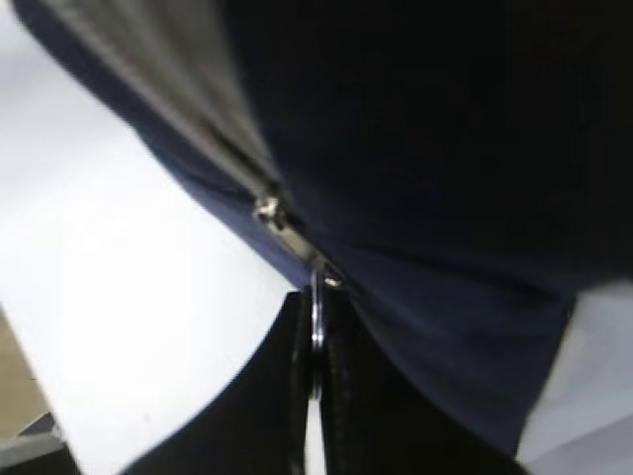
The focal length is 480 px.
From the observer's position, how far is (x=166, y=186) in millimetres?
224

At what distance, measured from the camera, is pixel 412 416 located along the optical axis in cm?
6.9

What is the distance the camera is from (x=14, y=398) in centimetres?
80.1

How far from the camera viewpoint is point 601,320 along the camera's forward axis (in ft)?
0.534

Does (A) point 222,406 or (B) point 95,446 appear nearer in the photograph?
(A) point 222,406

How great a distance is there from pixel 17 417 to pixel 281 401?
90.9 centimetres

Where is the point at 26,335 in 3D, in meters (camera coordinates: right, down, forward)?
(-0.120, 0.048, 0.200)

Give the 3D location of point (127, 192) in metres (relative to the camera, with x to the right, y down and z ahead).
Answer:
(-0.089, -0.012, 0.225)

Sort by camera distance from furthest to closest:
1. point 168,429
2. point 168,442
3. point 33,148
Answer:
point 33,148
point 168,429
point 168,442

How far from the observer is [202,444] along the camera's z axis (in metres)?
0.061

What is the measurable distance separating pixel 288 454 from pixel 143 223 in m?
0.176

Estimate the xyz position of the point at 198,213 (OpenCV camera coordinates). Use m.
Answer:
(-0.053, -0.003, 0.215)

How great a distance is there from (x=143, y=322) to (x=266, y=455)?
15.2cm

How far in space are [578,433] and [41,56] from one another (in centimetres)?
31.3

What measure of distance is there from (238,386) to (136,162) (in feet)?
0.591

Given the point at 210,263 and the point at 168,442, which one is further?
the point at 210,263

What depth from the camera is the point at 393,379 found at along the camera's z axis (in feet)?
0.260

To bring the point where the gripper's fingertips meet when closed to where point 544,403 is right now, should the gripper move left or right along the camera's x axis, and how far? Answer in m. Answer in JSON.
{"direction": "right", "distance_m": 0.075}

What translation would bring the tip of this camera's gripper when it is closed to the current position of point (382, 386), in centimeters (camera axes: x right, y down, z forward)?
(1.1, 0.1, -4.4)

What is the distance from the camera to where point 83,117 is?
0.822 ft

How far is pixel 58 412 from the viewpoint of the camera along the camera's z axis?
0.603ft

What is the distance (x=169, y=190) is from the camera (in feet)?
0.729

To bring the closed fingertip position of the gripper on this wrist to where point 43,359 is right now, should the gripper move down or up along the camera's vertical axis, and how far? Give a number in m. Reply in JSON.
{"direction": "down", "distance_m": 0.030}

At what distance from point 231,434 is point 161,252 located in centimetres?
15.6

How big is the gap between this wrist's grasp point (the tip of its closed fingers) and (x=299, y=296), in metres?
0.013

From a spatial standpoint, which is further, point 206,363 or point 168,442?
point 206,363

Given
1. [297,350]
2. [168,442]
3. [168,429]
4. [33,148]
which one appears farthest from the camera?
[33,148]
